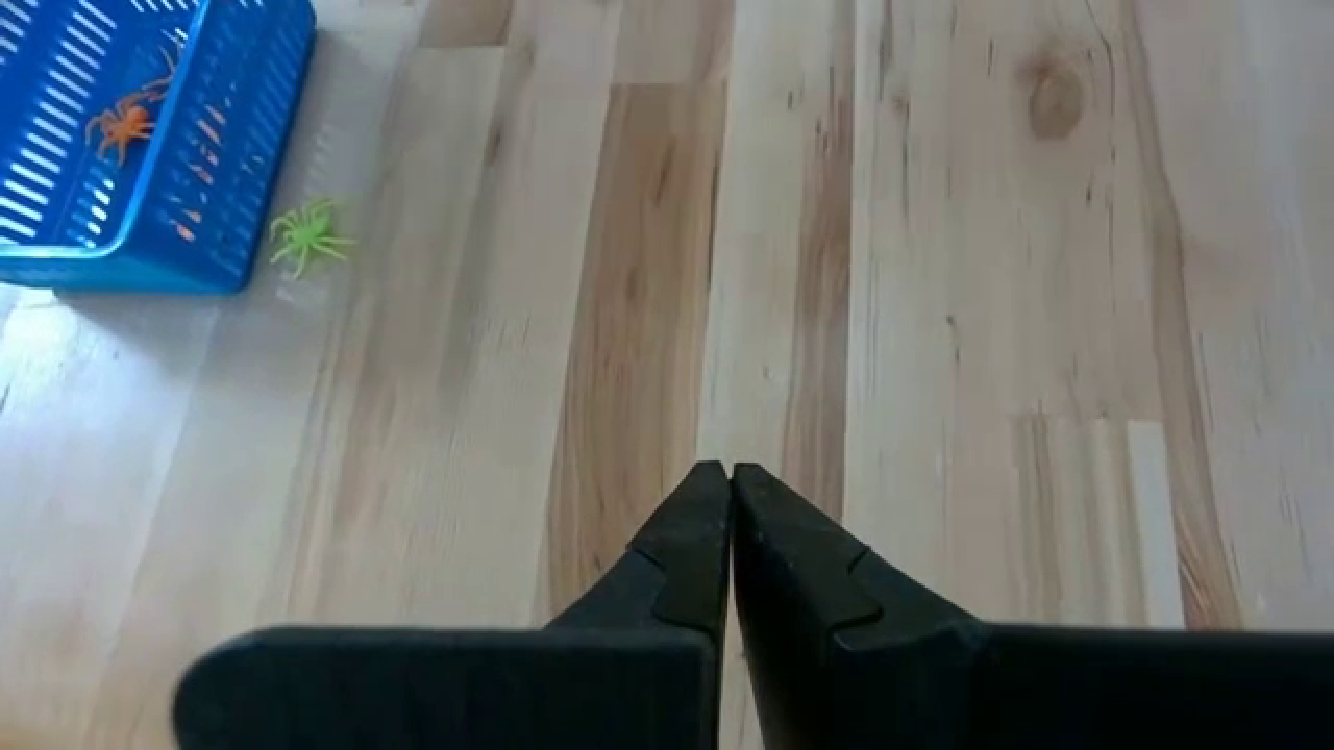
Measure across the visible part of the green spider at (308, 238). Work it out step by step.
Real span ≈ 2.6 cm
Endpoints: (270, 257), (336, 225)
Span in pixels = √((336 - 270)² + (257 - 225)²) = 73 px
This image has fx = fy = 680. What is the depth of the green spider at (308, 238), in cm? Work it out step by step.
Depth = focal length · real span / span in pixels = 680 · 2.6 / 73 = 24.2 cm
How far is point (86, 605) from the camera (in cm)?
21.8
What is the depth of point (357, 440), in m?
0.222
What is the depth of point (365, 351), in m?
0.231
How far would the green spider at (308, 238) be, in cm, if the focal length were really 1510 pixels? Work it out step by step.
Depth = focal length · real span / span in pixels = 1510 · 2.6 / 73 = 53.8 cm
